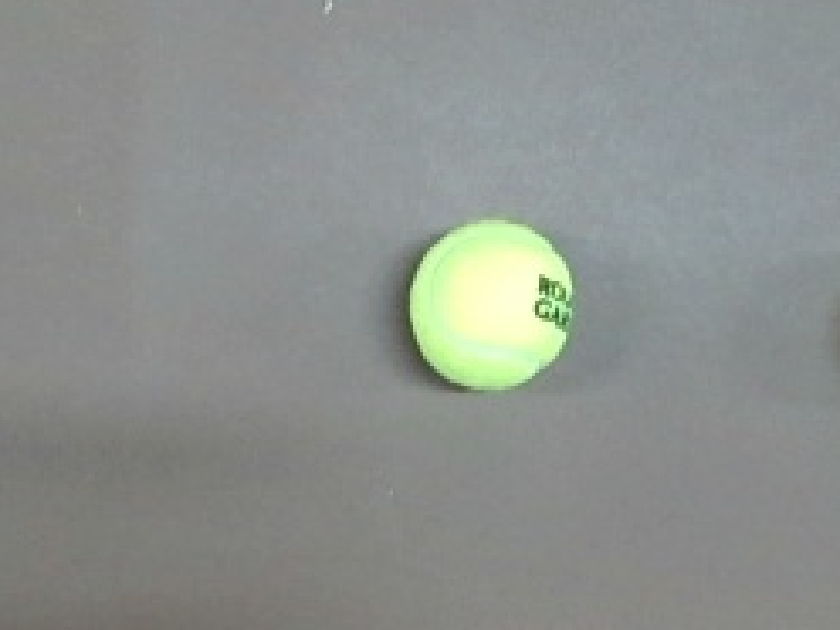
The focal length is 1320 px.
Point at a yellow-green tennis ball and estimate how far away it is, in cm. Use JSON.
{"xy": [492, 282], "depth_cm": 51.4}
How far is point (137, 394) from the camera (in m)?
0.577
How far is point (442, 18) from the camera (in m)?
0.555
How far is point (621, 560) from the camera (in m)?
0.593
